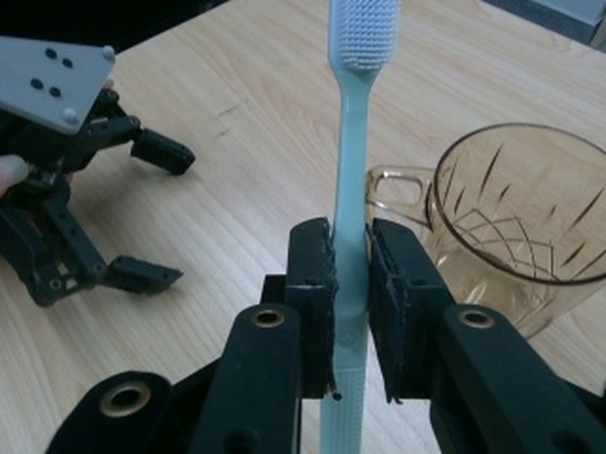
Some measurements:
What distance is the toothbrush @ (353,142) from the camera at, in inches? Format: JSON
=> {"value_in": 4.1}
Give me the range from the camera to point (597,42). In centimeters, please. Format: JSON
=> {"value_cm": 127.9}
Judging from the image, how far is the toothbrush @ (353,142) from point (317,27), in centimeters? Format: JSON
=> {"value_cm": 34.7}
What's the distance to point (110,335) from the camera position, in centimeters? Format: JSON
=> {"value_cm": 24.1}
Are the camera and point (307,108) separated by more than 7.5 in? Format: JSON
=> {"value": true}
